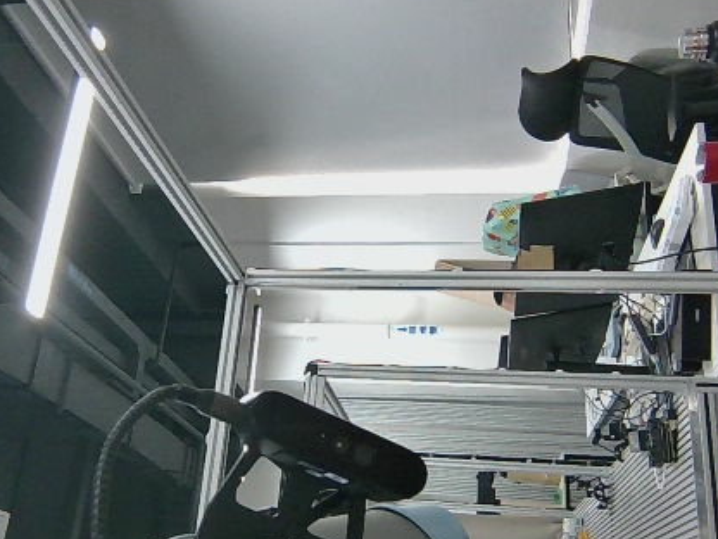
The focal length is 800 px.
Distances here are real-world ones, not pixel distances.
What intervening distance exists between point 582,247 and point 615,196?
187 millimetres

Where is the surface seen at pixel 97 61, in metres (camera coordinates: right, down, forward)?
(-0.304, -0.242, 0.917)

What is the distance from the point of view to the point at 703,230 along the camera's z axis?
2.13m

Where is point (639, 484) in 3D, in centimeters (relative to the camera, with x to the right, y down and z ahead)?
(84.3, 65.0, 244.3)

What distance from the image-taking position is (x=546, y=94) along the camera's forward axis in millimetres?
3060

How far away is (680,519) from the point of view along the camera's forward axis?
6.418ft

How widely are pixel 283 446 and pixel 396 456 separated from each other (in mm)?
53

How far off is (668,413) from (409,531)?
6.024ft

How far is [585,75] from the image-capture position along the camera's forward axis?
10.026 feet

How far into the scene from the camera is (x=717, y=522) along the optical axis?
1772 mm

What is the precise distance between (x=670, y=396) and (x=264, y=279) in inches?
46.06

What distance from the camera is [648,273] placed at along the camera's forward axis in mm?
1442

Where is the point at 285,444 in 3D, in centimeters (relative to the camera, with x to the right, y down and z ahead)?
(-3.1, 7.5, 33.5)

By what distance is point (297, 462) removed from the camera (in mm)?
342

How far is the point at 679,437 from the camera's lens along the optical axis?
2008mm

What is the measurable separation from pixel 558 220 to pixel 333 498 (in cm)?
201.1

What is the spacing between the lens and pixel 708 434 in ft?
6.11
